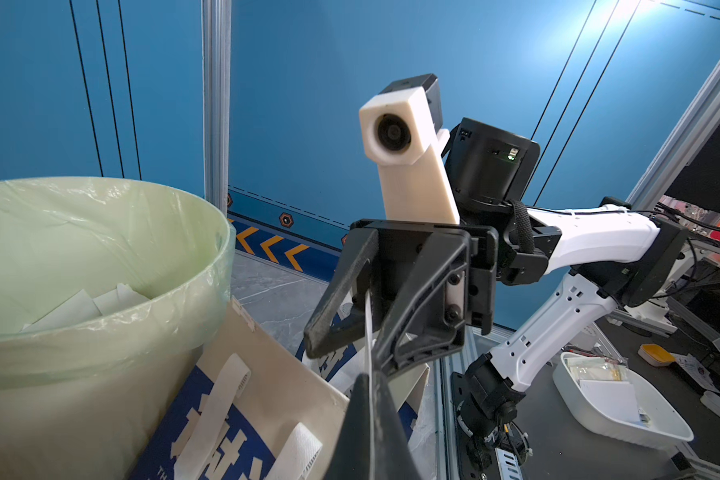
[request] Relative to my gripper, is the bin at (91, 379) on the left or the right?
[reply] left
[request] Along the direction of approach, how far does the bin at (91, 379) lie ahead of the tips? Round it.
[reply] 0.07 m
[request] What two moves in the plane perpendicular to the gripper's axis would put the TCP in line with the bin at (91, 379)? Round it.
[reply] 0.21 m left, 0.09 m down
